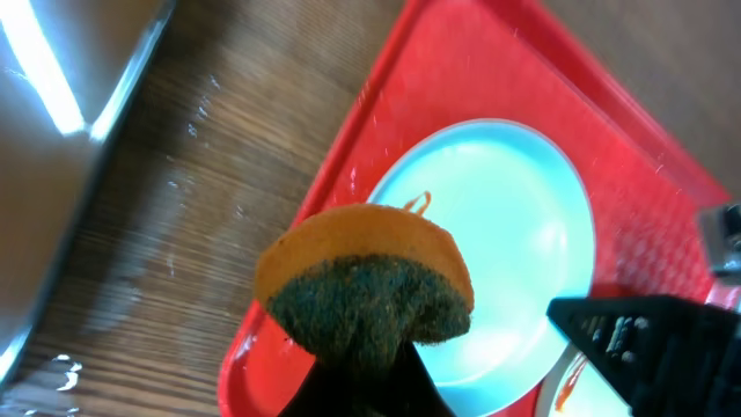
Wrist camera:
Measured across, the sponge comes to 4.3 cm.
